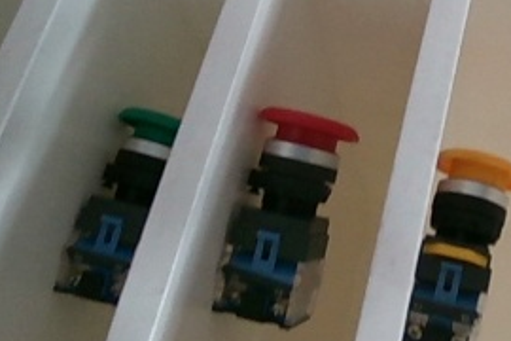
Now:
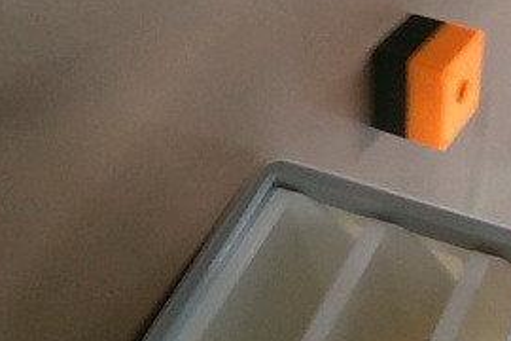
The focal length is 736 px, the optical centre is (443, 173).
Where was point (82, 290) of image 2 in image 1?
out of view
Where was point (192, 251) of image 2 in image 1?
out of view
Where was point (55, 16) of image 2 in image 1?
out of view
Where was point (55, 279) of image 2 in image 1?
out of view
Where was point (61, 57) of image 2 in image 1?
out of view
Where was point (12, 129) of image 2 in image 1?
out of view
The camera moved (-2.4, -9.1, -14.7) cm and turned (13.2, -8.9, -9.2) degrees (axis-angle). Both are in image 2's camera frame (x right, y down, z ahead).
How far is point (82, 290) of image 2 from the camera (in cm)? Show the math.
In image 1: out of view, so can't triangulate
Estimated depth ~ 35.1 cm
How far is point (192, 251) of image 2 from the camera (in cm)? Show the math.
In image 1: out of view, so can't triangulate
Estimated depth ~ 42.5 cm
